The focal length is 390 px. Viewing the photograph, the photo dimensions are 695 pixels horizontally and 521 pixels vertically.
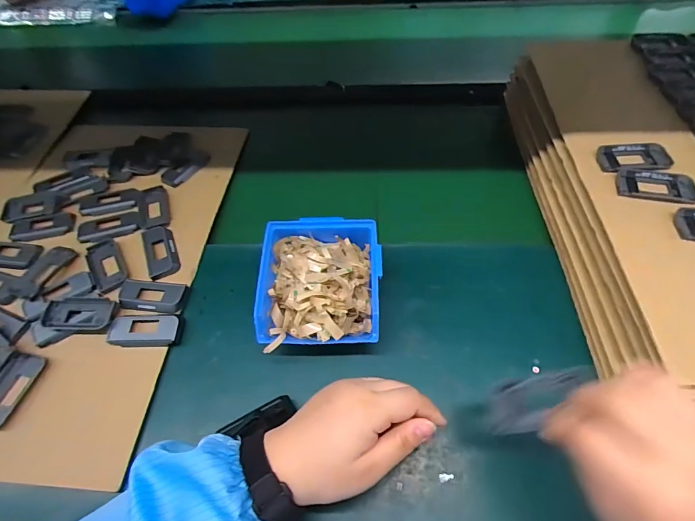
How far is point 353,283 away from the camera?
406mm

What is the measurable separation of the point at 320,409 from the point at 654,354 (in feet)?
0.931

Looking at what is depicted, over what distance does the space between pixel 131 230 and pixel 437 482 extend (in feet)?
1.432

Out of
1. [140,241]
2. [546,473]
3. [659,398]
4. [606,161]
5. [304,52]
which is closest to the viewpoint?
[659,398]

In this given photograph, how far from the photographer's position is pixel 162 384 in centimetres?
39.8

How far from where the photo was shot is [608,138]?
0.456 meters

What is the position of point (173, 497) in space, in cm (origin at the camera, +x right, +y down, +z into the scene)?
(-12.4, 16.9, 27.8)

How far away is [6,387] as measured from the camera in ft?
1.325

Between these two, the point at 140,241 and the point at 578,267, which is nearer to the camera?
the point at 578,267

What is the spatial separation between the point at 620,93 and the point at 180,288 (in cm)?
60.3

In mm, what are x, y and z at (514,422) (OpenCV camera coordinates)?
(125, 122, 288)

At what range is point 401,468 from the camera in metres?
0.354

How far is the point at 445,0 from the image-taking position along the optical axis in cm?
81.7

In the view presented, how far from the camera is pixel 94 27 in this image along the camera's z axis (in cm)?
79.2

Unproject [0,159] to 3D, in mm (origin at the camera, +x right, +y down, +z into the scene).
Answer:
(-466, -136, 536)

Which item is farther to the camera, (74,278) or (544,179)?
(544,179)

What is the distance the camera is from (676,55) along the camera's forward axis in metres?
0.532

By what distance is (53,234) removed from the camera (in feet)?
1.613

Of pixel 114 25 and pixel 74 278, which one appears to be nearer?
pixel 74 278

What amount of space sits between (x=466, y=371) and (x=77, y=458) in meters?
0.547

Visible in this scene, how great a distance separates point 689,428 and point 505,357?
190mm

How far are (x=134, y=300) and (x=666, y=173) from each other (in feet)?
1.975

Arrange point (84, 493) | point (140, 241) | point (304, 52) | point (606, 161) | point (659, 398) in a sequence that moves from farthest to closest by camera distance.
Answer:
1. point (304, 52)
2. point (140, 241)
3. point (606, 161)
4. point (84, 493)
5. point (659, 398)
